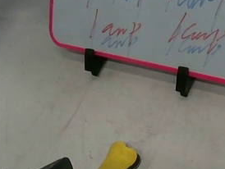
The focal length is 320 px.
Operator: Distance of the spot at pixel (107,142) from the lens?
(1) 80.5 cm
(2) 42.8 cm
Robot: 2
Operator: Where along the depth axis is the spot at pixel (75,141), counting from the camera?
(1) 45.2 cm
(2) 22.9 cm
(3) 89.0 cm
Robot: 1
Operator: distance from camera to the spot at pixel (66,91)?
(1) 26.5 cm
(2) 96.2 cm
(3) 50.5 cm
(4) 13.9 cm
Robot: 3
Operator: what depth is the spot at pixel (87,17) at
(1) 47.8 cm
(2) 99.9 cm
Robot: 1
